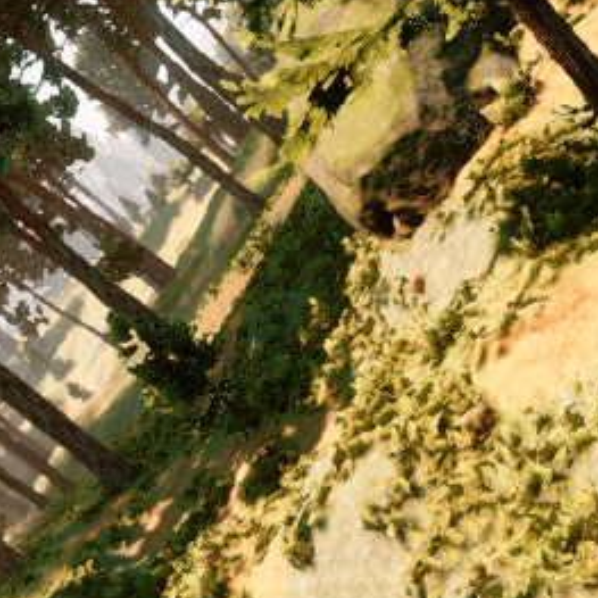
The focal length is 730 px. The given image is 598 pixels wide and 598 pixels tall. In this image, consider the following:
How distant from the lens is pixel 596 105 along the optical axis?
755 cm

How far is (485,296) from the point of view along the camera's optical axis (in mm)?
8208

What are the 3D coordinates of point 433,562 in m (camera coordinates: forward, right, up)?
(6.87, 1.21, -2.48)

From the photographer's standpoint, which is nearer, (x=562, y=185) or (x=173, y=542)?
(x=562, y=185)

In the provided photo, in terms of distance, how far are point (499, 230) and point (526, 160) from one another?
3.25ft

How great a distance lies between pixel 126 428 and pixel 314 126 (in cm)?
3216

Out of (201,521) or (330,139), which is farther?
(201,521)

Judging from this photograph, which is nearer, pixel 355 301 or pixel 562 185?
pixel 562 185

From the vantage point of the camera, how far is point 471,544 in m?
6.53

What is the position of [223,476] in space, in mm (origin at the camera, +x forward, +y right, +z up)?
(14054, -1539, -3518)

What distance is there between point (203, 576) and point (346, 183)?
6.49m

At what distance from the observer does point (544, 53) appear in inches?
418

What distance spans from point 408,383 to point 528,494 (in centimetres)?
247

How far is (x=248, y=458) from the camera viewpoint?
45.2 feet

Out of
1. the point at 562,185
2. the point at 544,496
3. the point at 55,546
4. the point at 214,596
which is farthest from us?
the point at 55,546

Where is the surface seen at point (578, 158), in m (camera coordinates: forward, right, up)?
(8.72, 3.05, 1.54)

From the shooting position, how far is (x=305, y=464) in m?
11.7

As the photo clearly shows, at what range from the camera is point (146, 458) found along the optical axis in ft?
67.2

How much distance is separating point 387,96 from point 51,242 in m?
12.6

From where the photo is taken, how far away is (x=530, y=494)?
628cm

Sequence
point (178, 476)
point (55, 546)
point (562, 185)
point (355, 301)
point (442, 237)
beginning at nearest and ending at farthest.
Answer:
point (562, 185) < point (442, 237) < point (355, 301) < point (178, 476) < point (55, 546)

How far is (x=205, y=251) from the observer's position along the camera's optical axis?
153 feet

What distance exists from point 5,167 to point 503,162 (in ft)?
55.3
